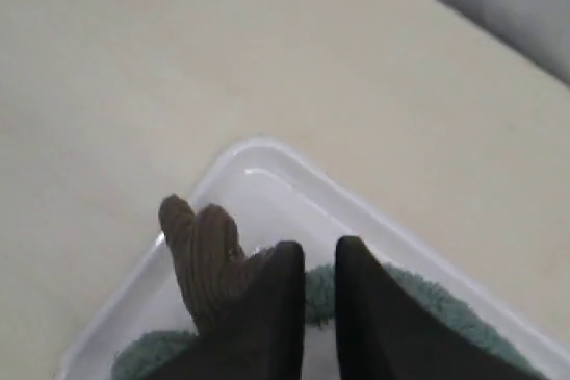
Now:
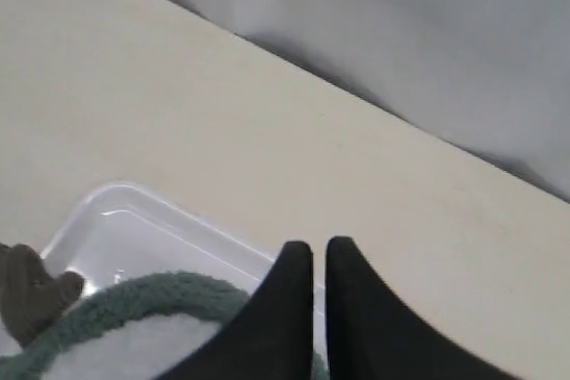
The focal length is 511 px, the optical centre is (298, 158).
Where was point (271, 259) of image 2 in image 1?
[428, 248]
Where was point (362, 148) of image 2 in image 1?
[540, 128]
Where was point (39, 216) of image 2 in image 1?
[175, 166]
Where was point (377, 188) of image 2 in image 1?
[555, 179]
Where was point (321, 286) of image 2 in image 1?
[484, 287]
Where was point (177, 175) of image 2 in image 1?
[323, 138]
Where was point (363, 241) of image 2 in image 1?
[535, 239]
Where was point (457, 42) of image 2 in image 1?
out of view
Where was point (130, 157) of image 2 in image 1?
[273, 112]
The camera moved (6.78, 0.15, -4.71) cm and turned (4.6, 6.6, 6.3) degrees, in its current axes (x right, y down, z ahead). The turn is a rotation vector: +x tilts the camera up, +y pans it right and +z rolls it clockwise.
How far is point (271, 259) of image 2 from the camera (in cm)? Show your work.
Match in image 1: (428, 248)
Lens distortion: small
Corrected for the turn = (428, 248) rotated by (-4.6, -6.6, -6.3) degrees = (380, 277)
Shift in x = 380 − 271 = 109 px
Pixels from centre = 380 − 298 = 82 px
Depth = (focal length × move right − pixels from centre × move ahead) ÷ shift = (511 × 6.78 − 82 × (-4.71)) ÷ 109 = (3464.58 − (-386.22)) ÷ 109 = 3850.8 ÷ 109 = 35.3 cm
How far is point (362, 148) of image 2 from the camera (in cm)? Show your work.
Match in image 1: (540, 128)
Lens distortion: small
Corrected for the turn = (540, 128) rotated by (-4.6, -6.6, -6.3) degrees = (469, 147)
Shift in x = 469 − 362 = 107 px
Pixels from centre = 469 − 298 = 171 px
Depth = (focal length × move right − pixels from centre × move ahead) ÷ shift = (511 × 6.78 − 171 × (-4.71)) ÷ 107 = (3464.58 − (-805.41)) ÷ 107 = 4269.99 ÷ 107 = 39.9 cm
